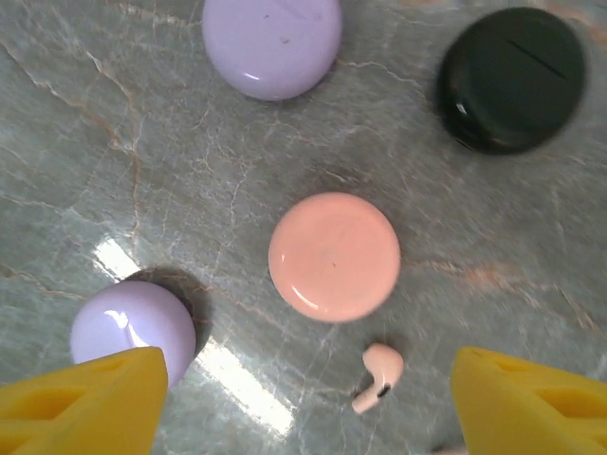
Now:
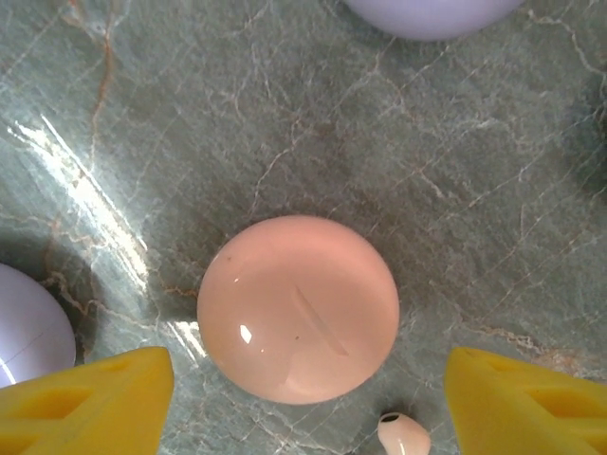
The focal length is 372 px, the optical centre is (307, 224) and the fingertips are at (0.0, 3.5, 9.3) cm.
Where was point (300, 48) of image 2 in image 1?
[232, 123]
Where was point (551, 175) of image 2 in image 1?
[409, 147]
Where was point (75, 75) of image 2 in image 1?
[120, 174]
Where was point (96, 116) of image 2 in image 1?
[134, 193]
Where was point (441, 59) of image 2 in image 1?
[311, 103]
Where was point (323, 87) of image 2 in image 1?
[251, 139]
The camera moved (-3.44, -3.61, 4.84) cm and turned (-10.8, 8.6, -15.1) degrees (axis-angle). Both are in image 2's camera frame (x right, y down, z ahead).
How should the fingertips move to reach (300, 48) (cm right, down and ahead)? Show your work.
In image 1: (232, 123)
Lens distortion: small
Corrected for the turn = (232, 123) rotated by (10.8, -8.6, 15.1) degrees = (207, 11)
Parallax in x = 207 − 300 = -93 px
Pixels from centre = 207 − 307 = -100 px
Depth = (focal length × move right − pixels from centre × move ahead) / parallax = (372 × (-3.44) − (-100) × 4.84) / (-93) = (-1279.68 − (-484)) / (-93) = -795.68 / (-93) = 8.6 cm
Right of the camera = (x − centre x) × depth / focal length = (300 − 307) × 8.6 / 372 = -0.2 cm
Down from the camera = (y − centre y) × depth / focal length = (48 − 224) × 8.6 / 372 = -4.1 cm
Offset = (right, down, depth) − fingertips = (-0.2, -4.1, 8.6) − (0.0, 3.5, 9.3) = (-0.2, -7.6, -0.7) cm
Between the fingers? no
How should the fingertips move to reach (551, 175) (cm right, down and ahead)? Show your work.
In image 1: (409, 147)
Lens distortion: small
Corrected for the turn = (409, 147) rotated by (10.8, -8.6, 15.1) degrees = (381, 98)
Parallax in x = 381 − 551 = -170 px
Pixels from centre = 381 − 307 = 74 px
Depth = (focal length × move right − pixels from centre × move ahead) / parallax = (372 × (-3.44) − 74 × 4.84) / (-170) = (-1279.68 − 358.16) / (-170) = -1637.84 / (-170) = 9.6 cm
Right of the camera = (x − centre x) × depth / focal length = (551 − 307) × 9.6 / 372 = 6.3 cm
Down from the camera = (y − centre y) × depth / focal length = (175 − 224) × 9.6 / 372 = -1.3 cm
Offset = (right, down, depth) − fingertips = (6.3, -1.3, 9.6) − (0.0, 3.5, 9.3) = (6.3, -4.8, 0.3) cm
Between the fingers? no
